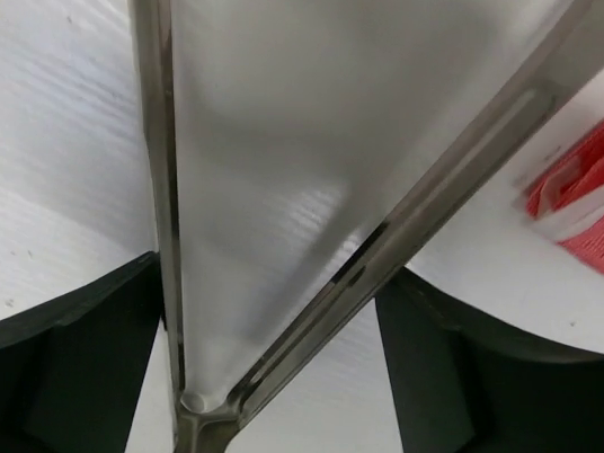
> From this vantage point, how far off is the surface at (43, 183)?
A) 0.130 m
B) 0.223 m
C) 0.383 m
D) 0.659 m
A) 0.130 m
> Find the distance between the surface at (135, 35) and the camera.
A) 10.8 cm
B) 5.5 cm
A) 10.8 cm
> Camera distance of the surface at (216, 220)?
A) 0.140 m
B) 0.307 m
A) 0.140 m
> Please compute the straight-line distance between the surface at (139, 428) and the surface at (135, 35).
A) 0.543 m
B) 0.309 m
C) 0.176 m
C) 0.176 m
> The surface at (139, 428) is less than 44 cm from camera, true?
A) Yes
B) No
A) Yes
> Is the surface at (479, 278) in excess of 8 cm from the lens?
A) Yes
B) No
A) Yes
